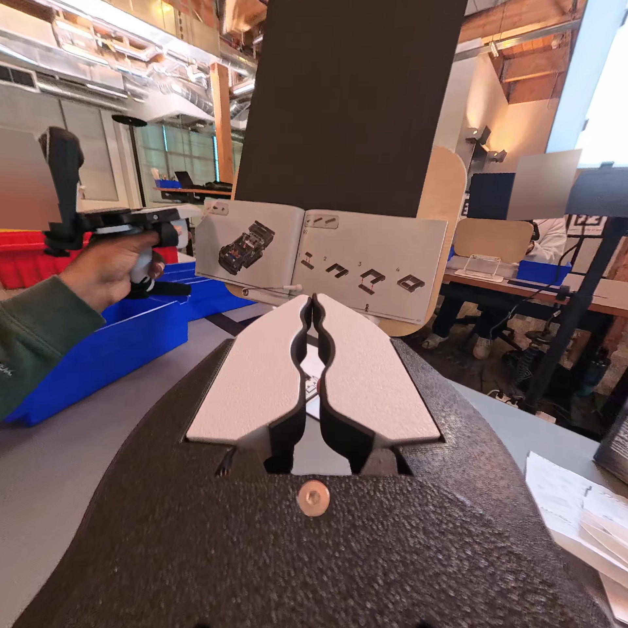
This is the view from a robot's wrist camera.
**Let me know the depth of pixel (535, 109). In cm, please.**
486.3cm.

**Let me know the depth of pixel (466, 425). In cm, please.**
6.7cm.

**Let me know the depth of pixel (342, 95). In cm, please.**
35.4cm.

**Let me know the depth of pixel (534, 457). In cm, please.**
34.4cm.

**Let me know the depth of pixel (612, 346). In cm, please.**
184.5cm.

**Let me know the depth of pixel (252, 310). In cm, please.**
75.6cm.

